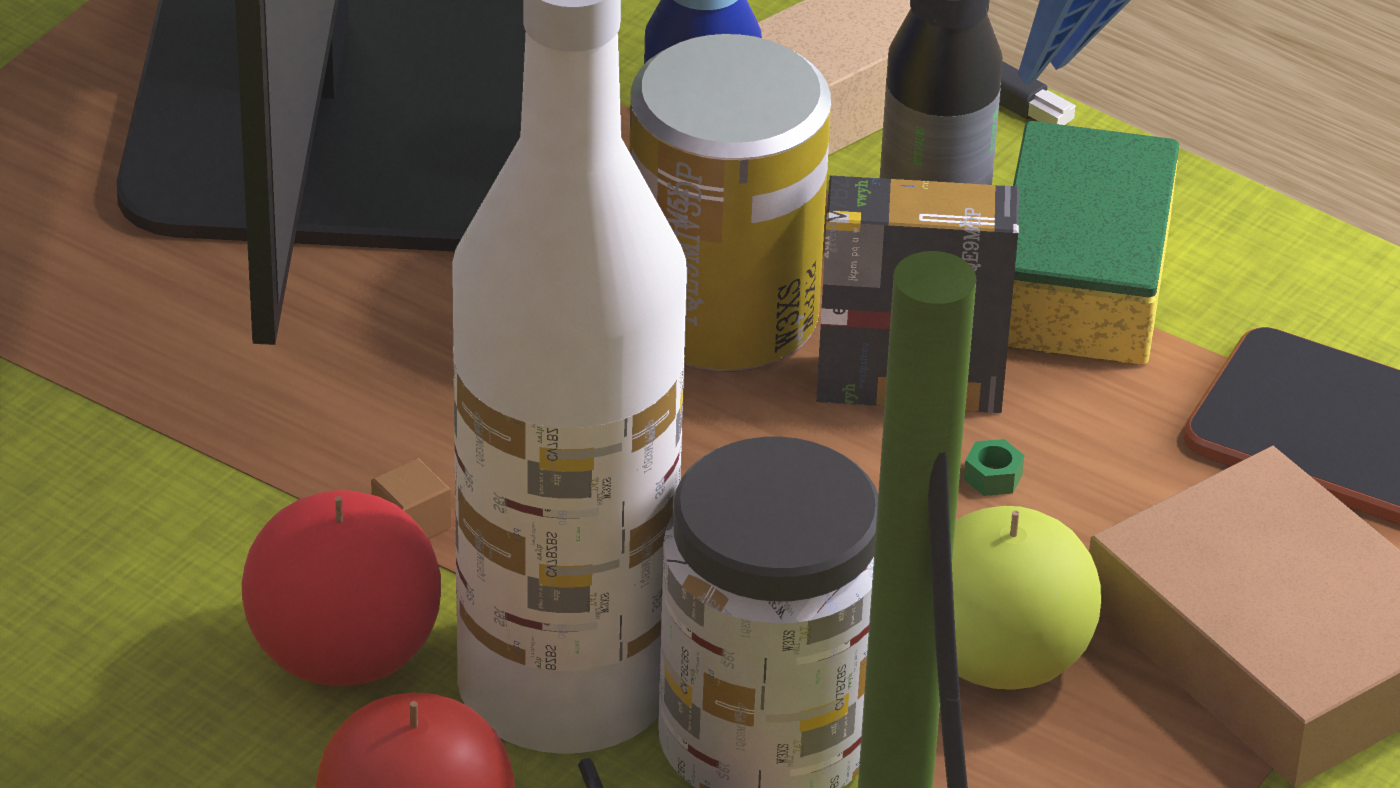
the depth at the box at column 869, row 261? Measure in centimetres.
Close to 167 centimetres.
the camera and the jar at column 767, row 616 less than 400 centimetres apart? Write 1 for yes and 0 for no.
1
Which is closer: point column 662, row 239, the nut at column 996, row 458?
Point column 662, row 239, it seems.
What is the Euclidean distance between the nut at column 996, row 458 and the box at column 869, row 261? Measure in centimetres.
Straight line: 9 centimetres.
